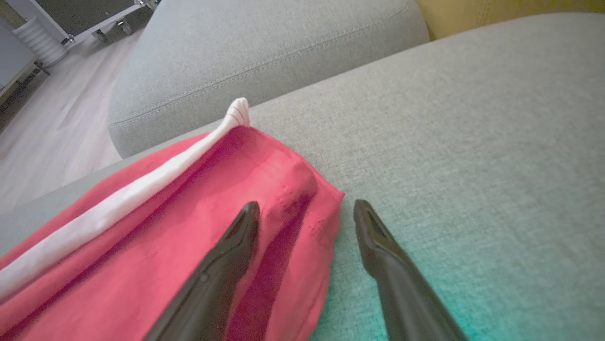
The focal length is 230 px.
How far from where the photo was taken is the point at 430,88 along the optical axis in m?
0.171

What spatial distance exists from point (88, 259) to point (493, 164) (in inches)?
9.24

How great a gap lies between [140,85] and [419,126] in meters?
0.423

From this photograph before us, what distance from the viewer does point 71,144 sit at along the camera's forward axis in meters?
1.106

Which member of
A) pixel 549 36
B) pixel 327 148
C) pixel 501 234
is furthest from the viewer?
pixel 549 36

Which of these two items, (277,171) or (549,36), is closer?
(277,171)

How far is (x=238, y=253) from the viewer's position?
0.081 metres

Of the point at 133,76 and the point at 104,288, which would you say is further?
the point at 133,76

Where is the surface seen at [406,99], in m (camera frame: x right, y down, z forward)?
(0.076, -0.066, 0.170)

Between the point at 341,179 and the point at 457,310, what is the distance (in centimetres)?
8.4

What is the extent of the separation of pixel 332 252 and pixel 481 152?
10.3cm

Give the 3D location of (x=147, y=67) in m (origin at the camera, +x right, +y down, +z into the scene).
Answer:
(-0.259, -0.203, 0.380)

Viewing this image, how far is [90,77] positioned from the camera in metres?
1.558

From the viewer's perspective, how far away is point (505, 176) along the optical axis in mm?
119

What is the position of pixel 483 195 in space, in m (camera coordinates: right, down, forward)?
(0.091, 0.003, 0.116)

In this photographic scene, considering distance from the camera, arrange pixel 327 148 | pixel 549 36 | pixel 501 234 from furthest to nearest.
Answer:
pixel 549 36
pixel 327 148
pixel 501 234

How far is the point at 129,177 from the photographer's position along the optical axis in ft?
0.504

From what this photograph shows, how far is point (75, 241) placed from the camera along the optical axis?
0.128 meters

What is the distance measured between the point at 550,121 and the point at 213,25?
17.81 inches

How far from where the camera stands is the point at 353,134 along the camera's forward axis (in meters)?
0.162

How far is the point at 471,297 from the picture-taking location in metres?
0.094

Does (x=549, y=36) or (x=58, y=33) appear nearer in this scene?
(x=549, y=36)

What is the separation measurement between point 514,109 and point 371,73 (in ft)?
0.356
